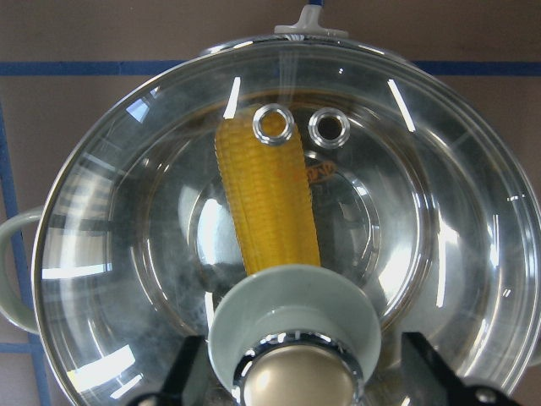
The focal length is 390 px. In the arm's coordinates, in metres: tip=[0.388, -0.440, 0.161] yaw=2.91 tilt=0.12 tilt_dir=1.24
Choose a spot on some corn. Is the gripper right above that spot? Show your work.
Corn: at (264, 177)
Going straight down, the gripper lands at: (302, 347)
Gap right in the image ≈ -0.016 m
Gap up in the image ≈ 0.060 m
Image right, in the arm's axes = (cos(yaw), sin(yaw)) = (cos(2.91), sin(2.91)) = (-0.973, 0.230)
Image up, in the arm's axes = (-sin(yaw), cos(yaw)) = (-0.230, -0.973)
Move = gap right × image right + gap up × image up = -0.016 × (-0.973, 0.230) + 0.060 × (-0.230, -0.973) = (0.002, -0.062) m
Target = tip + move = (0.388, -0.440) + (0.002, -0.062) = (0.390, -0.502) m
Distance to move = √(0.002² + (-0.062)²) = 0.062 m
Lined up (within 0.02 m)? 0.062 ≥ 0.02, so no
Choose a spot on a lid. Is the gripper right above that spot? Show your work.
Lid: at (423, 215)
Going straight down, the gripper lands at: (302, 347)
Gap right in the image ≈ 0.081 m
Gap up in the image ≈ 0.031 m
Image right, in the arm's axes = (cos(yaw), sin(yaw)) = (cos(2.91), sin(2.91)) = (-0.973, 0.230)
Image up, in the arm's axes = (-sin(yaw), cos(yaw)) = (-0.230, -0.973)
Move = gap right × image right + gap up × image up = 0.081 × (-0.973, 0.230) + 0.031 × (-0.230, -0.973) = (-0.086, -0.012) m
Target = tip + move = (0.388, -0.440) + (-0.086, -0.012) = (0.302, -0.452) m
Distance to move = √((-0.086)² + (-0.012)²) = 0.087 m
Lined up (within 0.02 m)? 0.087 ≥ 0.02, so no
